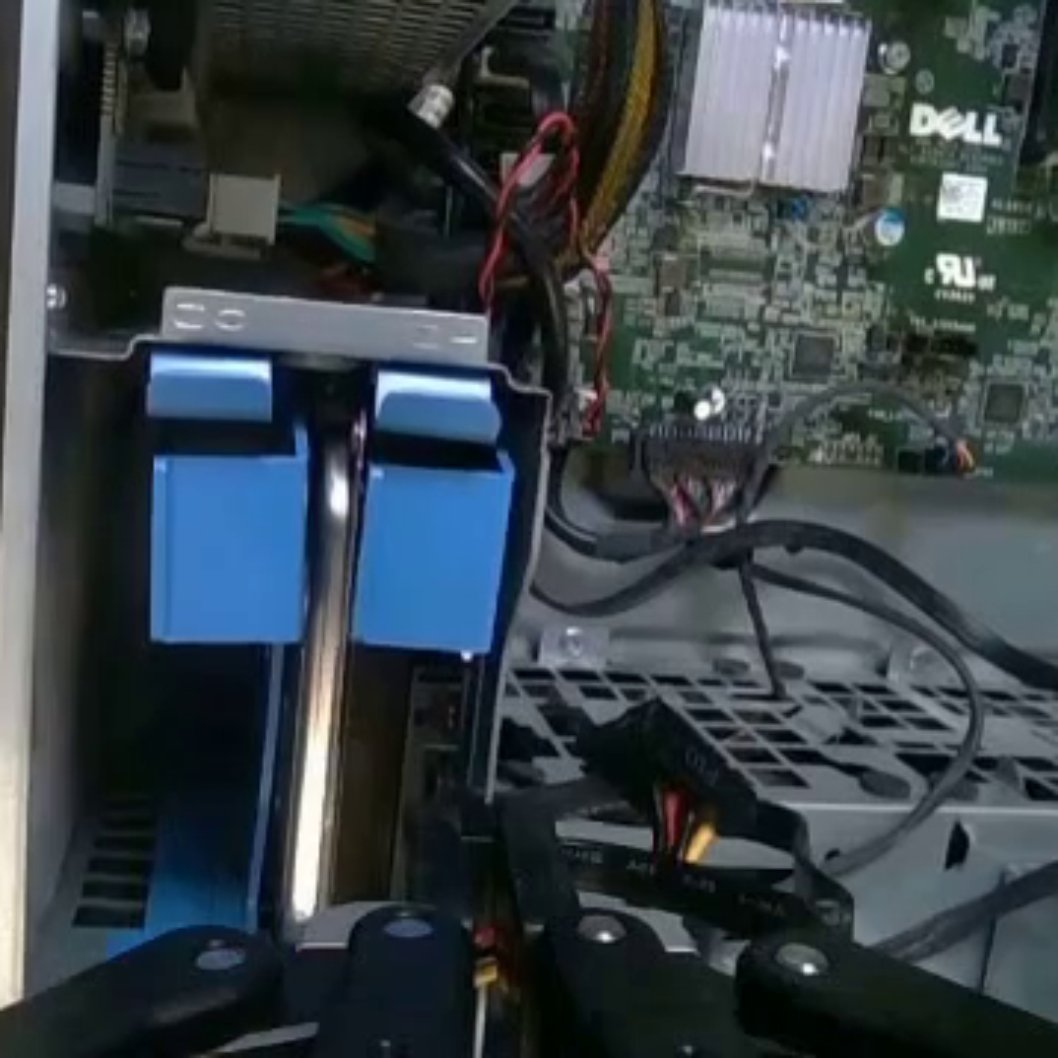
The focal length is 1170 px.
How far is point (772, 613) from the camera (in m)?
0.336
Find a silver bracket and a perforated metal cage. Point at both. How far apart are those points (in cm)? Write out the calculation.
Silver bracket: at (317, 320), depth ≈ 15.6 cm
Perforated metal cage: at (775, 740), depth ≈ 28.0 cm
Difference in the image plane ≈ 13.0 cm
Depth difference = 28.0 − 15.6 = 12.4 cm
Total distance = √(difference in the image plane² + depth difference²) = √(13.0² + 12.4²) = 18.0 cm
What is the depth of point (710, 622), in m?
0.334
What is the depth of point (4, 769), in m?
0.152
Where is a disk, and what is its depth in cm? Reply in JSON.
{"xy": [435, 551], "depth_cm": 16.5}
